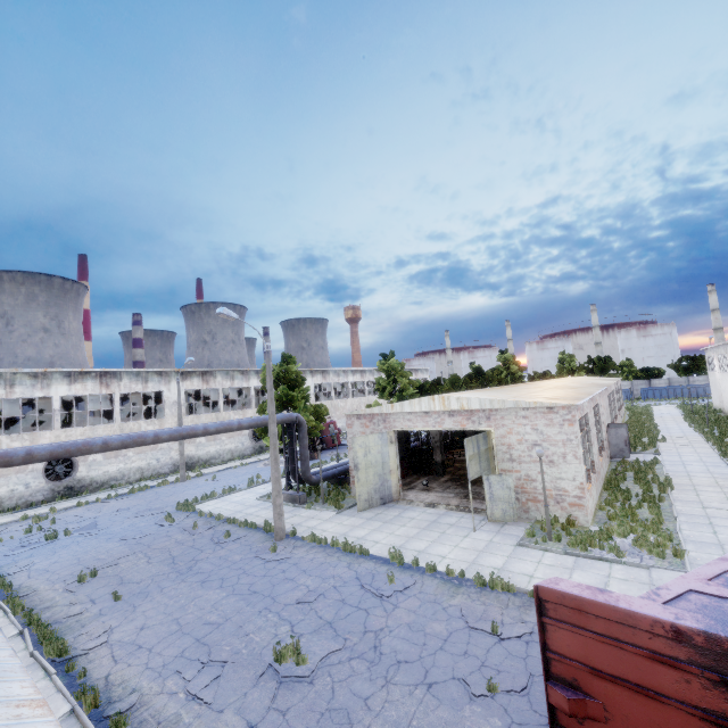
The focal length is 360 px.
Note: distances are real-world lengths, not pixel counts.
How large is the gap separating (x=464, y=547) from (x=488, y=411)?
6.27m

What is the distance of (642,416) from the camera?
4347 cm

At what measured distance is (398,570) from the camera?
1272 cm

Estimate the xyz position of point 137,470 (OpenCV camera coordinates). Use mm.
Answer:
(-20028, 9387, 32125)

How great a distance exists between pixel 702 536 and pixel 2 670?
1882cm

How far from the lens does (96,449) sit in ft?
45.4

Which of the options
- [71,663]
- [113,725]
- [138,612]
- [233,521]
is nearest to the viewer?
[113,725]

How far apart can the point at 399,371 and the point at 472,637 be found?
89.4ft

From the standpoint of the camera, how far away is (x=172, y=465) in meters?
34.5

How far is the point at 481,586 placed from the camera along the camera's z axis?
11.2 m

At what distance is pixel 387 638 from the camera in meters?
9.29

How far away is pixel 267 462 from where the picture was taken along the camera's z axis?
36.8 metres

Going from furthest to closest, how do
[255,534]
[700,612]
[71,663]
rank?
[255,534] > [71,663] > [700,612]

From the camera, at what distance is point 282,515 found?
1644 centimetres

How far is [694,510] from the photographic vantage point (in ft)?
51.5

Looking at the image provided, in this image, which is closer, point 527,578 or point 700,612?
point 700,612

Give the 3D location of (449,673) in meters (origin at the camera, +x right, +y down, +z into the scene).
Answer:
(1.88, 6.80, 7.99)

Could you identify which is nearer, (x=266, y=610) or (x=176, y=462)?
(x=266, y=610)

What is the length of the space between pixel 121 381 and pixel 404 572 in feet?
99.7

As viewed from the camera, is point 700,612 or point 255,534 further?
point 255,534

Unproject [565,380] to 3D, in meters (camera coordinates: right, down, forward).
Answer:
(22.50, 1.84, 40.56)

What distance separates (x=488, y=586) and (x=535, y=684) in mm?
3748

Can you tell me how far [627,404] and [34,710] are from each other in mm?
74367
